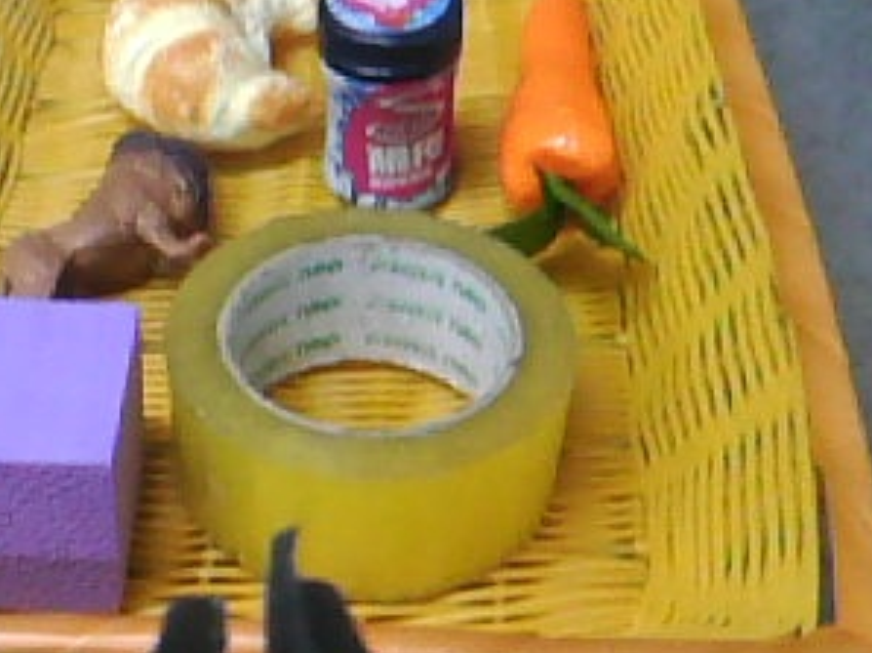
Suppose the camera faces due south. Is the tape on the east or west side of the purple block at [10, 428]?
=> west
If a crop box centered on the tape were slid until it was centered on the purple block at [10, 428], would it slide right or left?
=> left
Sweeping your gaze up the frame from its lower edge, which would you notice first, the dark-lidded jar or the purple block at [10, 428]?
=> the purple block
